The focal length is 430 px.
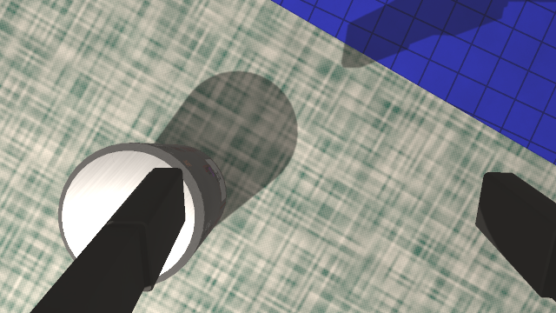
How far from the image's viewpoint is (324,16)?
0.323 metres

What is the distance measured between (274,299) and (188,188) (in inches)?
5.95

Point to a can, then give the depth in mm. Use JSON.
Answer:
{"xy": [120, 177], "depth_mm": 212}

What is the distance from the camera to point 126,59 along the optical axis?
321mm

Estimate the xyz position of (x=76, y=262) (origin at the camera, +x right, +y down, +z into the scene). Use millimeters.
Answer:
(-45, 23, 95)

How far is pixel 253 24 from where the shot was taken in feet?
1.054

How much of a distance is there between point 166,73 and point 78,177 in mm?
132

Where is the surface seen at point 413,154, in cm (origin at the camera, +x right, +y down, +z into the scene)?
(10.2, -0.2, 32.4)

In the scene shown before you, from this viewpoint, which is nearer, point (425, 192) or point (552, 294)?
point (552, 294)

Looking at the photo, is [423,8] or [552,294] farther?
[423,8]

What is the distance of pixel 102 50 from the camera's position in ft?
1.051

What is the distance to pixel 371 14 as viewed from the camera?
323mm

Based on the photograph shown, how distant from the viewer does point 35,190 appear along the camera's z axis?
0.322 meters

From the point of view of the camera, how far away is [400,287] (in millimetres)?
326

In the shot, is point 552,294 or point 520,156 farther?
point 520,156

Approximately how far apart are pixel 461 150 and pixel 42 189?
0.318 meters

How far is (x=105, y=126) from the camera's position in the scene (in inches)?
12.66

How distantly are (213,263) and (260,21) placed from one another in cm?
18.6
